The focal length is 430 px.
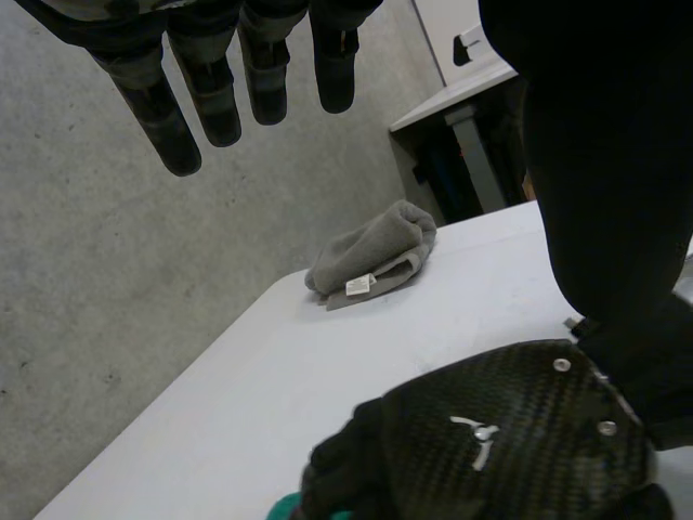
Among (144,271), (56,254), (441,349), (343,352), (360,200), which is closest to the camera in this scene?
(441,349)

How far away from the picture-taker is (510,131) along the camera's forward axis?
1.706 m

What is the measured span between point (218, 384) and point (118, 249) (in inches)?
11.46

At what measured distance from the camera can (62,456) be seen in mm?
583

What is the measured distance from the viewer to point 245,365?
0.648m

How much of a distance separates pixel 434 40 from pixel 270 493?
2607 millimetres

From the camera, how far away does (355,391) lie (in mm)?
454

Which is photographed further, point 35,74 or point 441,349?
point 35,74

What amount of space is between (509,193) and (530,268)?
1371mm

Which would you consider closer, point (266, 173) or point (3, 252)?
point (3, 252)

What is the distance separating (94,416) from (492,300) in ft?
1.938

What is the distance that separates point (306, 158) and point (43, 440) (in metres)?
0.901

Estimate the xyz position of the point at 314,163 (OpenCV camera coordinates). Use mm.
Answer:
(-97, -297, 1255)

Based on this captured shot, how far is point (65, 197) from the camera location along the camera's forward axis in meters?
0.662

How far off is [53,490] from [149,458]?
162 millimetres

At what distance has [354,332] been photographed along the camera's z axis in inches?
22.71

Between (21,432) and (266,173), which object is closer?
(21,432)

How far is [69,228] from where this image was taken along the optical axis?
658mm

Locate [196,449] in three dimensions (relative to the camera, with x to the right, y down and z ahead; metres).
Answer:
(-0.178, 0.218, 0.497)

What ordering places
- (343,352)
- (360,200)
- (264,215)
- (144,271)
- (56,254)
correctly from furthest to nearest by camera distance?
(360,200) → (264,215) → (144,271) → (56,254) → (343,352)

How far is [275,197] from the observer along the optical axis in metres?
1.076

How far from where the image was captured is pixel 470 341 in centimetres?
44.0

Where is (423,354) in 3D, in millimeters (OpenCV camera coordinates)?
(82, 98, 458)
